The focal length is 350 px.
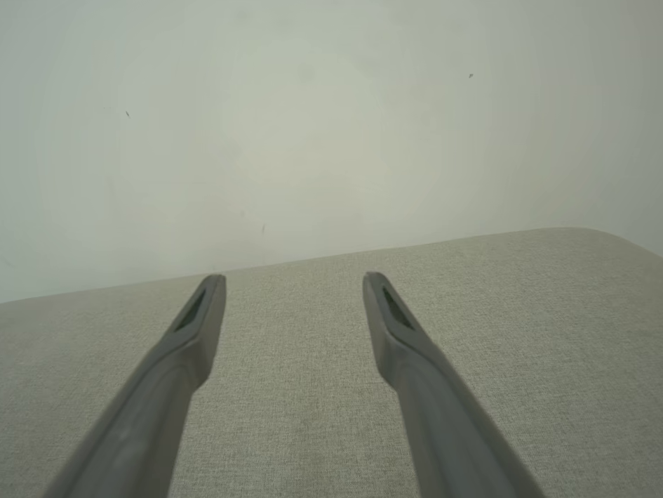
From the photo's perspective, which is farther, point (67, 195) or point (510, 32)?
point (67, 195)

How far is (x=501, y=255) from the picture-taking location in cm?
42.5

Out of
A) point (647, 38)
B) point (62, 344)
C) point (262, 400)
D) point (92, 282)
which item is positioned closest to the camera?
point (262, 400)

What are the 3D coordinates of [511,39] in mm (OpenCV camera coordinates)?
(273, -317, 552)

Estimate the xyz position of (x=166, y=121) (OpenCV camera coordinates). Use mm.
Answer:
(-288, -224, 595)

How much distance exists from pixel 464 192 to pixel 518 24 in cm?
25.5

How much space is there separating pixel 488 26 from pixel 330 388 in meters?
0.577

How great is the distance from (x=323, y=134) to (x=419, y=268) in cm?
31.1

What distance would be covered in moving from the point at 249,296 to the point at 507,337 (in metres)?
0.273

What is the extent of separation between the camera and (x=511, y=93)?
578mm

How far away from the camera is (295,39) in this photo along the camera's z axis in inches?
21.83

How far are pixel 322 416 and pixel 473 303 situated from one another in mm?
186

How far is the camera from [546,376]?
0.811ft

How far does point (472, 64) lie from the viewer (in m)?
0.565

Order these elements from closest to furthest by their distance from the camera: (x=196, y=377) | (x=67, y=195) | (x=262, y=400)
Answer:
(x=196, y=377), (x=262, y=400), (x=67, y=195)

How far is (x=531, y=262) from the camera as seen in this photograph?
0.400 metres

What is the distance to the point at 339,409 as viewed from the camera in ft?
0.789

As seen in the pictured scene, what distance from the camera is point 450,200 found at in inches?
25.19

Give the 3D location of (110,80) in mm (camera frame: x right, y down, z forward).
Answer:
(-376, -288, 572)

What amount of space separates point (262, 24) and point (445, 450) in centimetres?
63.3

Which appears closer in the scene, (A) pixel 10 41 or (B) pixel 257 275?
(B) pixel 257 275

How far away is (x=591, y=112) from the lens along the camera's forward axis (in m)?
0.583
